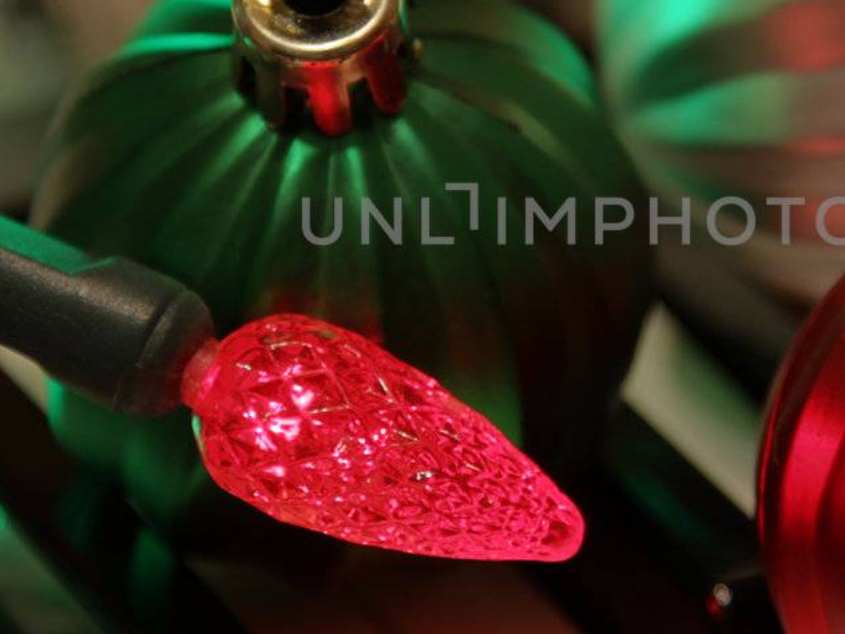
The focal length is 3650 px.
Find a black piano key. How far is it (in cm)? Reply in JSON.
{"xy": [689, 610], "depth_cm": 24.2}
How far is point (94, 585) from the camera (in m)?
0.24
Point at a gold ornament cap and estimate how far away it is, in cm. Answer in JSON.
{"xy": [321, 28], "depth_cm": 22.3}
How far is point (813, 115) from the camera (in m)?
0.25
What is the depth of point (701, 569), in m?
0.24
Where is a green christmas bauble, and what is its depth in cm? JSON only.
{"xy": [358, 195], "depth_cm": 22.6}
